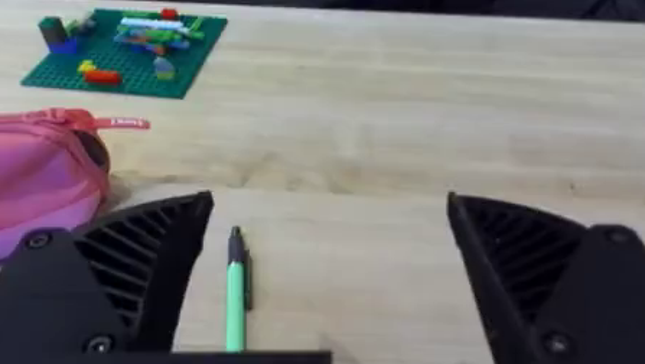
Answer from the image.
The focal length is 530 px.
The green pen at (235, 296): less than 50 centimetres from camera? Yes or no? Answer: yes
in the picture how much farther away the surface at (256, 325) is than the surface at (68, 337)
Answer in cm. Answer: 21.1
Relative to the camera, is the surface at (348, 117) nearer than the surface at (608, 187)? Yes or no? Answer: no
